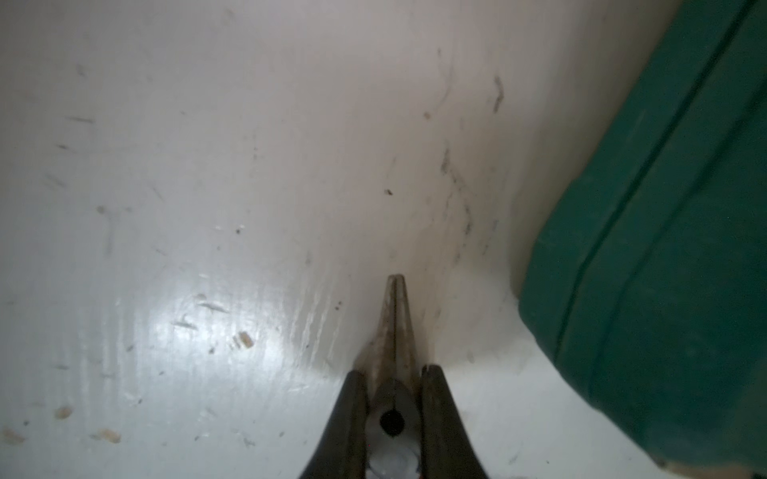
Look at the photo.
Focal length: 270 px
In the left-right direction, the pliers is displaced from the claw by 0.006 m to the right.
